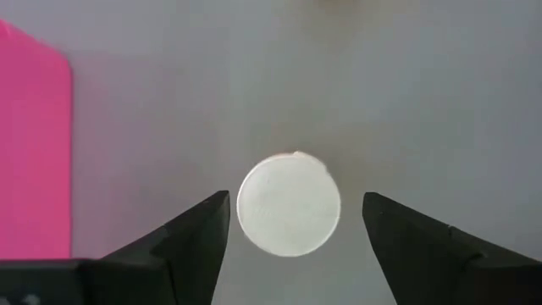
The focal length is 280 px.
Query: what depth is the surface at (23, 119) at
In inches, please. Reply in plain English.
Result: Somewhere near 5.6 inches.
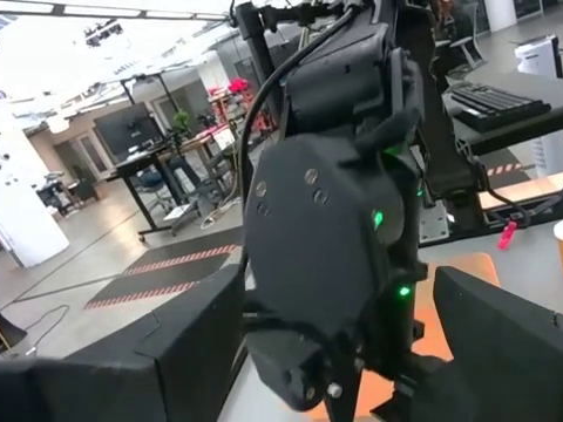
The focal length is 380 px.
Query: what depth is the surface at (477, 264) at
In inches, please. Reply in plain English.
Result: Somewhere near 18.3 inches.
